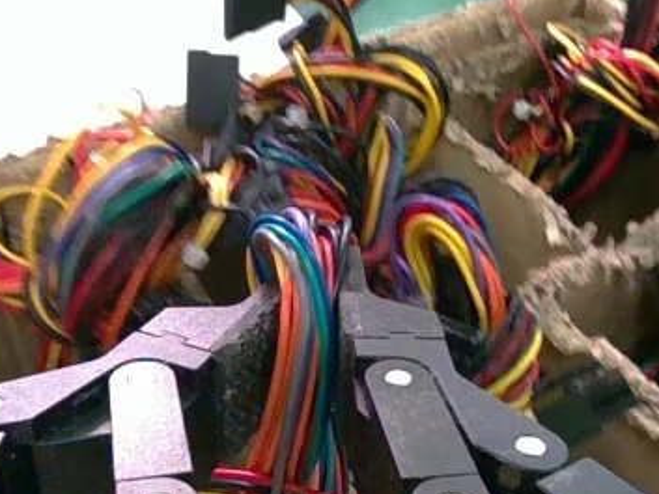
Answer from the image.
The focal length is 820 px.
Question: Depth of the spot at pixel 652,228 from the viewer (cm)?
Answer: 25.9 cm

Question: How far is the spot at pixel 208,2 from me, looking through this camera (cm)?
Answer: 76.1 cm

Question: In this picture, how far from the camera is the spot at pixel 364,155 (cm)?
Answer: 23.9 cm

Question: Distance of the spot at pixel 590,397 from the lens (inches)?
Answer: 8.2 in

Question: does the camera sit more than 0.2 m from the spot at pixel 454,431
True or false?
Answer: false

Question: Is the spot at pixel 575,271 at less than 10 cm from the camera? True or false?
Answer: false

